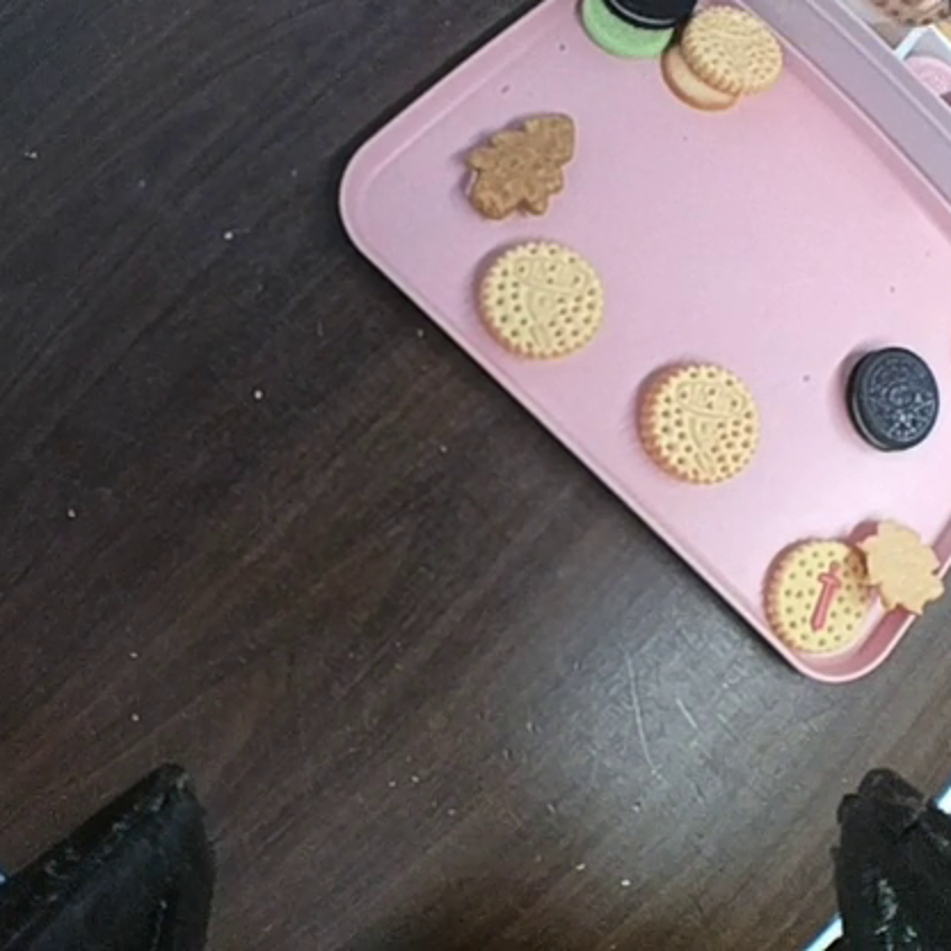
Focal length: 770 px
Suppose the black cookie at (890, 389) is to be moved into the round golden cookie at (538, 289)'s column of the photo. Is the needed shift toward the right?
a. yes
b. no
b
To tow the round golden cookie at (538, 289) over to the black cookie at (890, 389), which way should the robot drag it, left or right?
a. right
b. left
a
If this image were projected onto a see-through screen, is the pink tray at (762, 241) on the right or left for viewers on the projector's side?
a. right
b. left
a
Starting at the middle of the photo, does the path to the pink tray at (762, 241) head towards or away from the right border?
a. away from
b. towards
b
